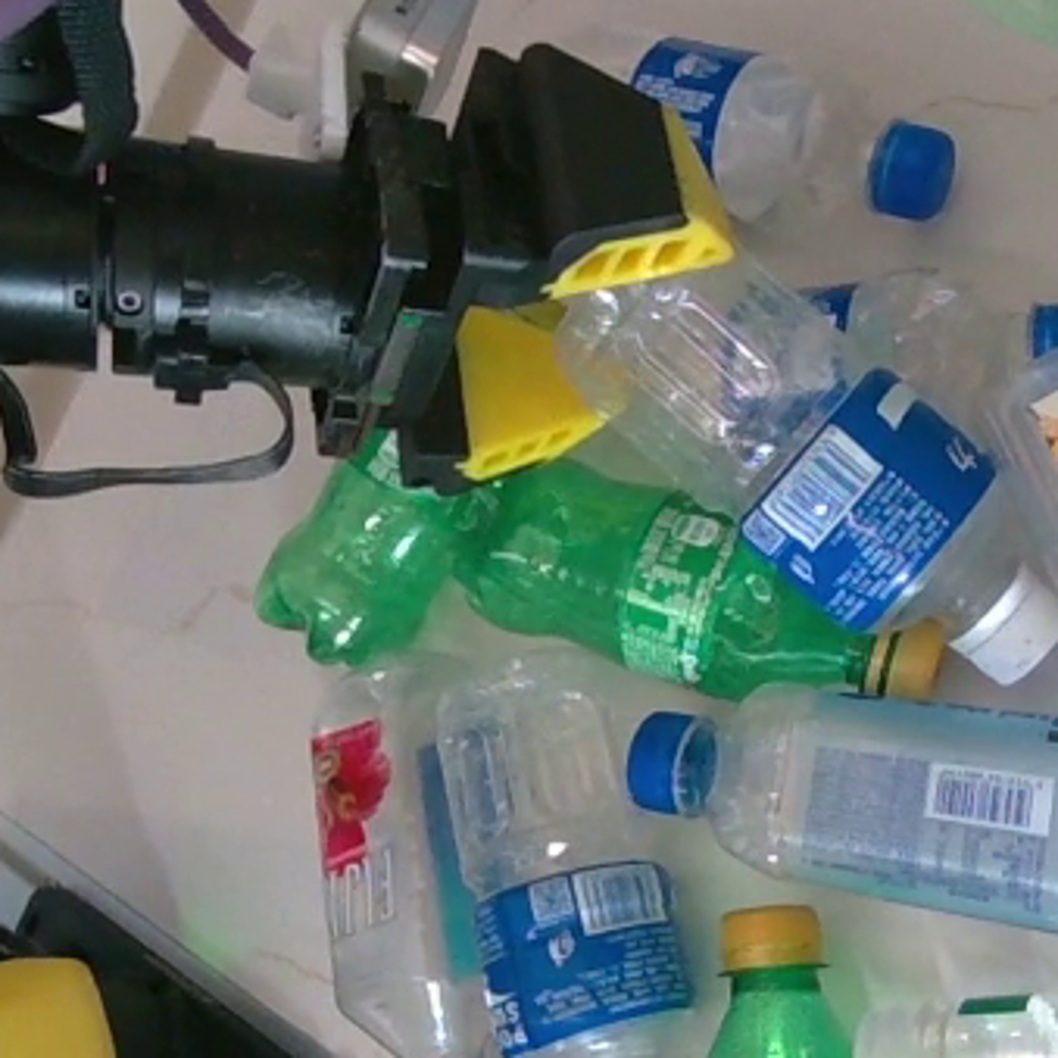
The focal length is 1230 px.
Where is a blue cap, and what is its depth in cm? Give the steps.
Location: (912, 166)
Opposite edges: (901, 215), (923, 127)
Span in the image = √((923 − 901)² + (215 − 127)²) = 91 px
True span ≈ 2.8 cm
Distance from the camera = focal length × true span / span in the image = 1230 × 2.8 / 91 = 37.8 cm
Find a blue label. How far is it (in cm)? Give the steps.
Location: (884, 482)
Opposite edges: (799, 584), (942, 419)
Span in the image = √((942 − 799)² + (584 − 419)²) = 218 px
True span ≈ 5.8 cm
Distance from the camera = focal length × true span / span in the image = 1230 × 5.8 / 218 = 32.7 cm
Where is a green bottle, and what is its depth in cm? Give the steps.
Location: (610, 566)
Opposite edges: (495, 529), (935, 671)
Span in the image = √((935 − 495)² + (671 − 529)²) = 462 px
True span ≈ 15.4 cm
Distance from the camera = focal length × true span / span in the image = 1230 × 15.4 / 462 = 41.0 cm
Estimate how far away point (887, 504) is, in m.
0.32
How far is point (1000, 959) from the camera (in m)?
0.34
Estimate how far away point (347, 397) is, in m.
0.31
